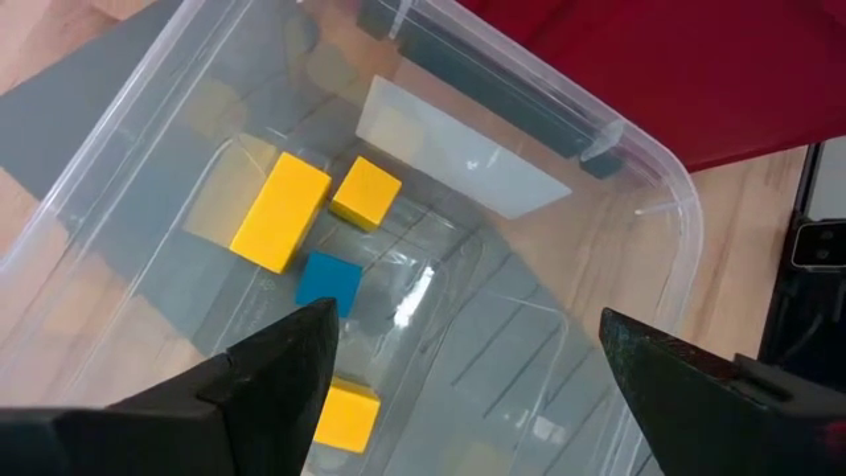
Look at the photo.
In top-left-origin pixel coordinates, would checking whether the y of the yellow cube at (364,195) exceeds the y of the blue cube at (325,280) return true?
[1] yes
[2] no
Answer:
2
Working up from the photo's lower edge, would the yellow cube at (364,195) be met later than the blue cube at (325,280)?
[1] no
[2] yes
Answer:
2
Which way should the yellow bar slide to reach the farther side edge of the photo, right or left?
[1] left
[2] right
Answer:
2
